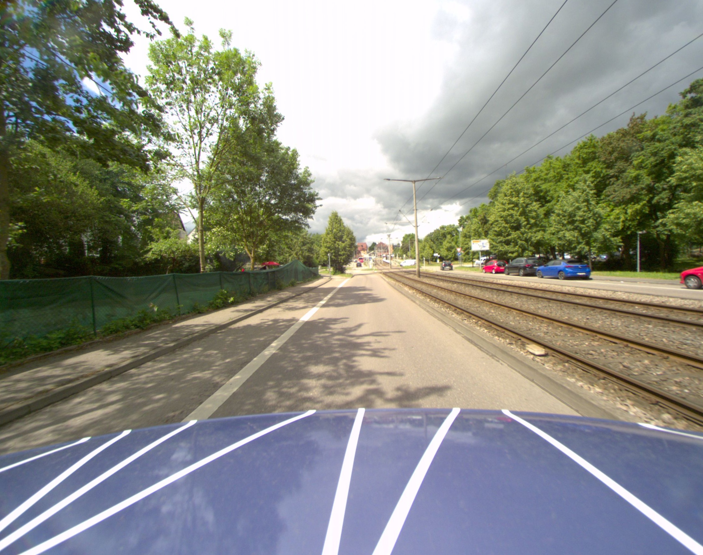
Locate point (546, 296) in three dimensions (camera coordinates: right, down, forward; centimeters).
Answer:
(879, 82, 1226)

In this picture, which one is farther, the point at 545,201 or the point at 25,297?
the point at 545,201

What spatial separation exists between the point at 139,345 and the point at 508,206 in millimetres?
33599

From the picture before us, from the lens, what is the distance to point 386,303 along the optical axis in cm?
1226

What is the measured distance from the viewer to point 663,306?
320 inches

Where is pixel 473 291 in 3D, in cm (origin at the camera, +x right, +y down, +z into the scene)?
(675, 76, 1515)

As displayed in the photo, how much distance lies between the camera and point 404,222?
2924 centimetres

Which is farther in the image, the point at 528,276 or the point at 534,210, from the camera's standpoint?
the point at 534,210

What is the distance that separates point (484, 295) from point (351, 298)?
6449 millimetres

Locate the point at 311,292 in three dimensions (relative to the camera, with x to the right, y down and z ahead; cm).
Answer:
(-254, 95, 1873)

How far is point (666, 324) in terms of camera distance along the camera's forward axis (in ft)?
21.8

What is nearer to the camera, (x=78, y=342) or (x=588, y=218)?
(x=78, y=342)

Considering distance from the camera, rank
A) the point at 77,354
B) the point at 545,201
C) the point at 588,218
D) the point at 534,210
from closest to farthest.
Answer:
1. the point at 77,354
2. the point at 588,218
3. the point at 534,210
4. the point at 545,201

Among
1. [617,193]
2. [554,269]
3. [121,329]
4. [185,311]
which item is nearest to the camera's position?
[121,329]

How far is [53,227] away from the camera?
705 inches

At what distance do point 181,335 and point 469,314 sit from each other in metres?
8.49

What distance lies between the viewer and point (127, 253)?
23622mm

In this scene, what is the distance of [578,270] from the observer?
58.8ft

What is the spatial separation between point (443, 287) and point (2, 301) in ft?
58.4

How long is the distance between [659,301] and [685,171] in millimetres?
9683

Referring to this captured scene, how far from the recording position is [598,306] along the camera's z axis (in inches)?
362

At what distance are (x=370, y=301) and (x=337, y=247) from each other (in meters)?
29.0

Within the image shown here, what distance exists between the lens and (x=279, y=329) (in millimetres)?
7819
